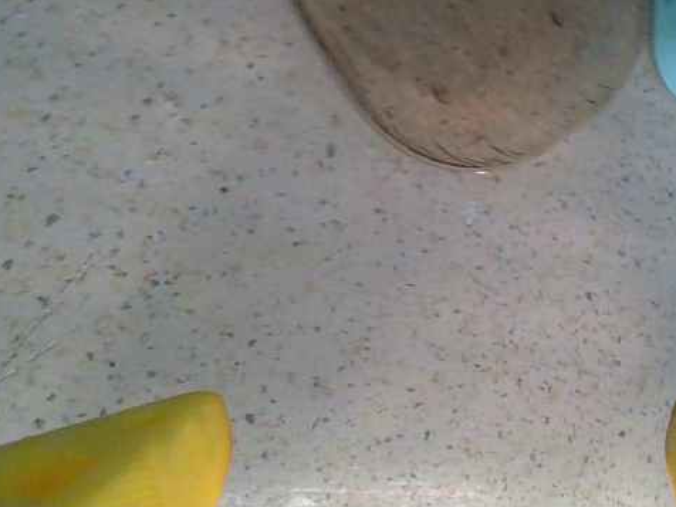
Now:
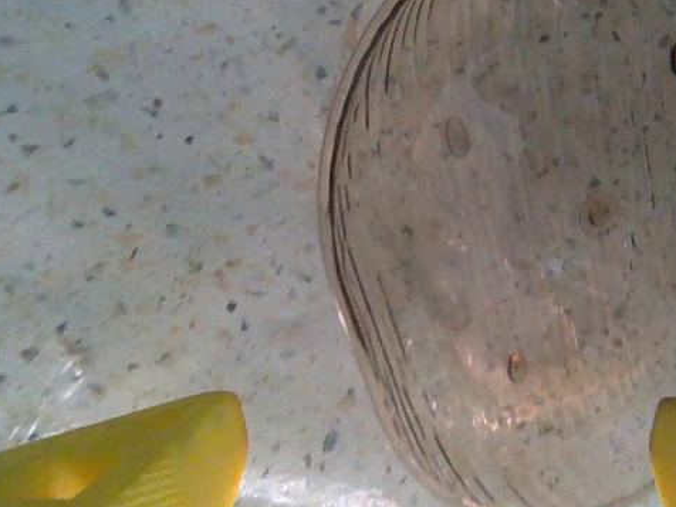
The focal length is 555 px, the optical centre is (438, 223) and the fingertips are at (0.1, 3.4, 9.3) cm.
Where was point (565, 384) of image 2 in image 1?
[480, 104]
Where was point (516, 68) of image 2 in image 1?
out of view
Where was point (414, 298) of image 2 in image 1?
[359, 50]
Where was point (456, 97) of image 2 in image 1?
out of view
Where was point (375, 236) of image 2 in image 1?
[323, 13]
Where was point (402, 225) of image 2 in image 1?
[337, 5]
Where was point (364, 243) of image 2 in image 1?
[318, 18]
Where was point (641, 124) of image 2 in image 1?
out of view
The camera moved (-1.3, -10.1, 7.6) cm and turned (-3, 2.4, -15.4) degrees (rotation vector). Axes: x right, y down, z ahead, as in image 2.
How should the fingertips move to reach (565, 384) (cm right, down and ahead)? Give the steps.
Same point in image 1: (480, 104)
Lens distortion: small
Without the rotation = (480, 104) rotated by (3, -2.4, 15.4) degrees = (492, 87)
Disparity in y = 87 - 384 = -297 px
Pixels from centre = 87 - 223 = -136 px
Depth = (focal length × move down - pixels from centre × move ahead) / disparity = (555 × (-10.1) - (-136) × 7.6) / (-297) = (-5605.5 - (-1033.6)) / (-297) = -4571.9 / (-297) = 15.4 cm
Right of the camera = (x - centre x) × depth / focal length = (565 - 438) × 15.4 / 555 = 3.5 cm
Down from the camera = (y - centre y) × depth / focal length = (384 - 223) × 15.4 / 555 = 4.5 cm
Offset = (right, down, depth) - fingertips = (3.5, 4.5, 15.4) - (0.1, 3.4, 9.3) = (3.4, 1.1, 6.1) cm
Between the fingers? no
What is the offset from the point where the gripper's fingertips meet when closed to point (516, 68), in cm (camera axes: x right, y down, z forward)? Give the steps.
Same point in image 1: out of view, so can't triangulate
Depth ≈ 12.8 cm
Right of the camera = (x - centre x) × depth / focal length = (516 - 438) × 12.8 / 555 = 1.8 cm
Down from the camera = (y - centre y) × depth / focal length = (68 - 223) × 12.8 / 555 = -3.6 cm
Offset = (right, down, depth) - fingertips = (1.8, -3.6, 12.8) - (0.1, 3.4, 9.3) = (1.7, -7.0, 3.5) cm
Between the fingers? no
